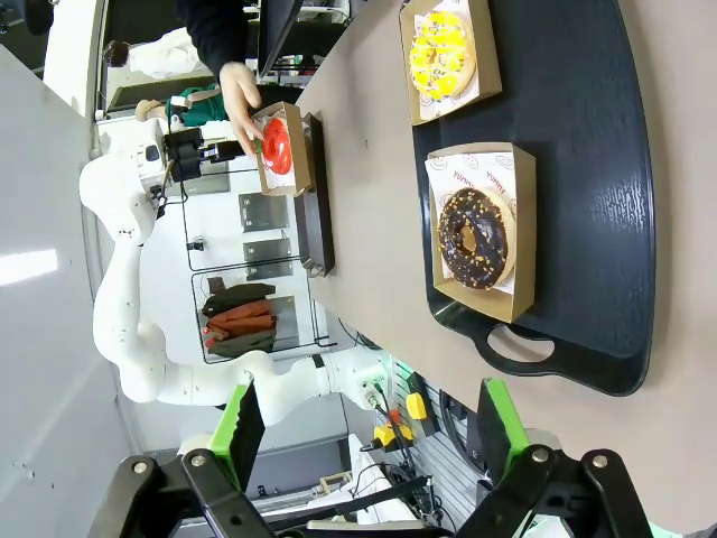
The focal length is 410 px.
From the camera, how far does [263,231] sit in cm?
439.8

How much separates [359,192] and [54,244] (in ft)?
10.783

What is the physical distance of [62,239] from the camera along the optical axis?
9.484 feet

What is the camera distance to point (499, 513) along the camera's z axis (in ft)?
0.230

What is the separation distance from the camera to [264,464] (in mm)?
4423

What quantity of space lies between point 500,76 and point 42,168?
3.588 metres

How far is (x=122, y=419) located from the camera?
3.650 m

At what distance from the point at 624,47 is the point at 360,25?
50.8 cm

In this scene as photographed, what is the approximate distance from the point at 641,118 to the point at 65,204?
4.064m

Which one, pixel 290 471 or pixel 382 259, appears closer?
pixel 382 259

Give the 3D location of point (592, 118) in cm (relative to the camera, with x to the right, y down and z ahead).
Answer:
(16.0, -11.2, 24.0)

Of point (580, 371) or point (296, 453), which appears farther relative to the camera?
point (296, 453)

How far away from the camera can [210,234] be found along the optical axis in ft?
13.785

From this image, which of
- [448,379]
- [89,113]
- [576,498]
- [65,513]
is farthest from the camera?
[89,113]

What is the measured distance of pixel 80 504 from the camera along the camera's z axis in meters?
2.224

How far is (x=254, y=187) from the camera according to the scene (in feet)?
14.194

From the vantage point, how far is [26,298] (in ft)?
7.159

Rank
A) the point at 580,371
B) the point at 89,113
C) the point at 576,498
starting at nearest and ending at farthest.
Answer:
1. the point at 576,498
2. the point at 580,371
3. the point at 89,113

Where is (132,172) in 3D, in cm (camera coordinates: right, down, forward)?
(-38.0, -17.4, 57.9)

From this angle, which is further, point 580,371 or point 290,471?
point 290,471

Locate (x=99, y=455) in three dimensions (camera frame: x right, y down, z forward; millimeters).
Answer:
(-2365, 1585, 2848)

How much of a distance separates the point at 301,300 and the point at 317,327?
369mm

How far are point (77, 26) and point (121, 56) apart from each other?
2022 mm
